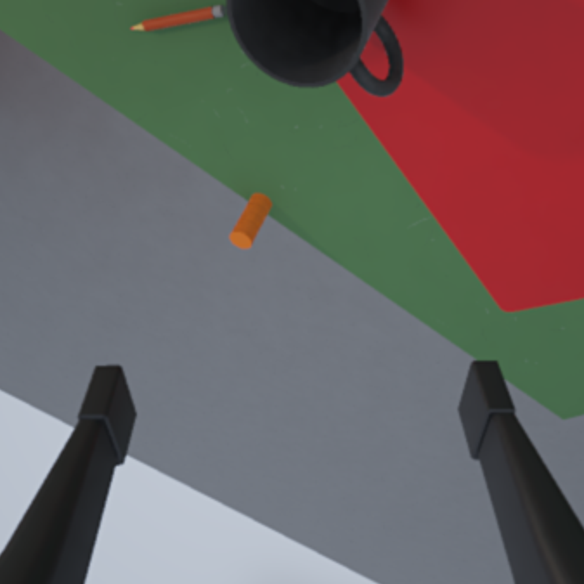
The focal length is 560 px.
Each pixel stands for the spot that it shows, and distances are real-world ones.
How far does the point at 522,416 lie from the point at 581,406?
170.8 cm

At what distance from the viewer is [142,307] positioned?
2548 mm

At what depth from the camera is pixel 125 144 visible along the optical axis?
69.80 inches

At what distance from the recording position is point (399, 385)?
2338 millimetres

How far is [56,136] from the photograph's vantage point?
6.070 ft

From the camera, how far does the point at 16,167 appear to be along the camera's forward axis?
6.732ft

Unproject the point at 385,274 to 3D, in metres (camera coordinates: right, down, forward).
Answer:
(0.097, -0.018, 0.585)

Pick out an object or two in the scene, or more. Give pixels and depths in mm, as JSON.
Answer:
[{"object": "pen", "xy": [182, 18], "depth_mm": 428}, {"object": "cylinder", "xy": [250, 220], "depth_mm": 532}]

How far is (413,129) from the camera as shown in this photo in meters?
0.441

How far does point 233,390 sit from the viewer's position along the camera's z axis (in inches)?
114.90

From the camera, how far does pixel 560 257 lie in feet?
1.606

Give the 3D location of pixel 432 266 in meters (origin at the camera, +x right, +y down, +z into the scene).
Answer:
(0.138, -0.025, 0.552)
